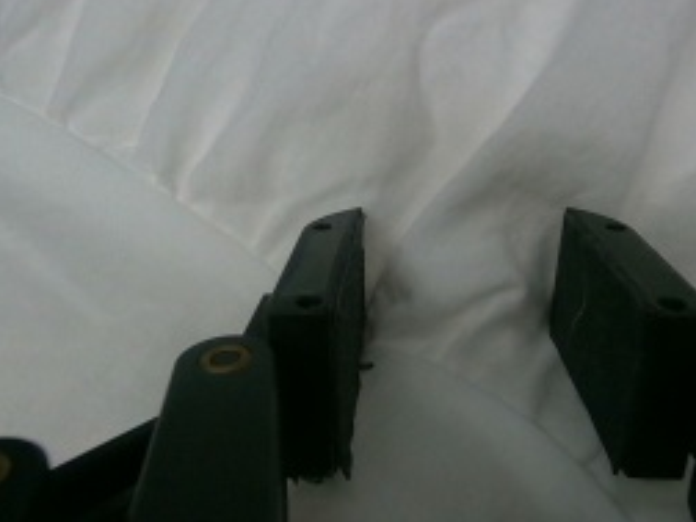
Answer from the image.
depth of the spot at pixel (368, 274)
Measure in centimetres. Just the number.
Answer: 12.3
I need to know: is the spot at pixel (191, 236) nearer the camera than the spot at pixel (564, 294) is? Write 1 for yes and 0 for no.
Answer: 0
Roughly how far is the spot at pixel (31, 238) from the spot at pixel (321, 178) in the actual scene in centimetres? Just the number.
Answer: 8.2
